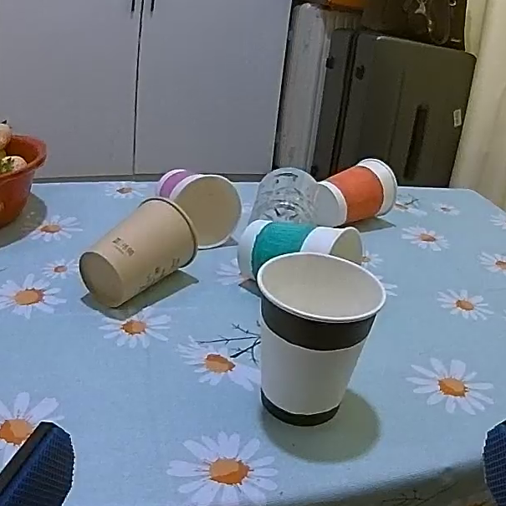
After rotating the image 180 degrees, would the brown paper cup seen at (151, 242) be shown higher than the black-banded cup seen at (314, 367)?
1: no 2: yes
1: no
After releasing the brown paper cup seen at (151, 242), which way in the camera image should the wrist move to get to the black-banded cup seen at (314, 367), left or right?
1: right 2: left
1: right
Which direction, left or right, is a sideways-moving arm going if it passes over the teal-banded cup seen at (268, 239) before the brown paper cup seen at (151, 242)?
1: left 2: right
1: left
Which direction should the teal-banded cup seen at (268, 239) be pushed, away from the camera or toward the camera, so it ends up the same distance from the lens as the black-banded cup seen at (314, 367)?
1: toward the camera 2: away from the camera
1: toward the camera
